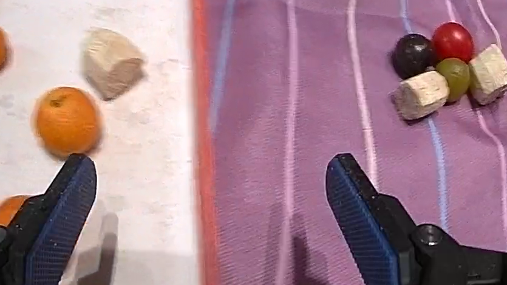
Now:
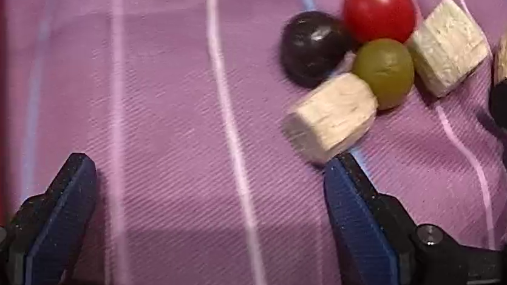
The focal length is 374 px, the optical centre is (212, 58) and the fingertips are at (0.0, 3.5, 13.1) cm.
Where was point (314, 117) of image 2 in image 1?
[416, 87]
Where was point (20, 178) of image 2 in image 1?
[210, 95]
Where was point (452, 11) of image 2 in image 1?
[495, 51]
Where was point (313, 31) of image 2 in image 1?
[416, 45]
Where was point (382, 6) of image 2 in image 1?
[457, 40]
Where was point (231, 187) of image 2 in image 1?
[359, 125]
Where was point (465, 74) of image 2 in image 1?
[498, 88]
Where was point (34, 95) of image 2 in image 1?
[225, 42]
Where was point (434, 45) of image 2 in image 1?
[482, 69]
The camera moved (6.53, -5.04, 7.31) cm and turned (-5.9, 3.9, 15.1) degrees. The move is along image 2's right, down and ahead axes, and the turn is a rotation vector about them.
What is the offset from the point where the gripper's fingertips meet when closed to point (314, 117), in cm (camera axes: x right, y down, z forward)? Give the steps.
Same point in image 1: (416, 87)
Lens distortion: large, but it has little effect on this depth
Without the rotation = (416, 87) rotated by (5.9, -3.9, -15.1) degrees = (381, -1)
Disparity in y = -1 - 117 = -118 px
Pixels from centre = -1 - 58 = -59 px
Depth = (focal length · move down - pixels from centre · move ahead) / disparity = (374 · (-5.04) - (-59) · 7.31) / (-118) = (-1884.96 - (-431.29)) / (-118) = -1453.67 / (-118) = 12.3 cm
Right of the camera ≈ 3.5 cm
Down from the camera ≈ 2.0 cm
From the fingertips = (right, down, depth) - fingertips = (3.5, 2.0, 12.3) - (0.0, 3.5, 13.1) = (3.5, -1.5, -0.8) cm
Between the fingers? maybe
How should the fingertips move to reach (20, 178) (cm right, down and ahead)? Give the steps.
Same point in image 1: (210, 95)
Lens distortion: too large to triangulate
Depth ≈ 13.2 cm
Right of the camera ≈ -7.8 cm
Down from the camera ≈ 4.9 cm
From the fingertips = (right, down, depth) - fingertips = (-7.8, 4.9, 13.2) - (0.0, 3.5, 13.1) = (-7.8, 1.4, 0.1) cm
Between the fingers? no
